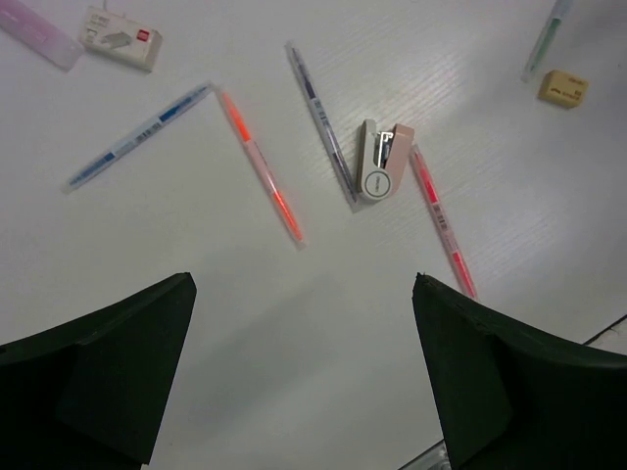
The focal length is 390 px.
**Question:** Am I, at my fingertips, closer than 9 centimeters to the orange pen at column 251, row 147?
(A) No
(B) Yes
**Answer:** (A)

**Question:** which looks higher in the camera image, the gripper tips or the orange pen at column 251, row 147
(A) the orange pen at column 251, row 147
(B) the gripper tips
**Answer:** (A)

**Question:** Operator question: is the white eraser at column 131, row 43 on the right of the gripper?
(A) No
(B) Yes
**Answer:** (A)

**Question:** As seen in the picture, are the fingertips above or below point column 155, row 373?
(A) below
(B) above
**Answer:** (B)

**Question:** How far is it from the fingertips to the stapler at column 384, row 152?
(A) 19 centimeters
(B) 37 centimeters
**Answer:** (A)

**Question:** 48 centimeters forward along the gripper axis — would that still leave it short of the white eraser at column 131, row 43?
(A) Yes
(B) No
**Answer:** (B)

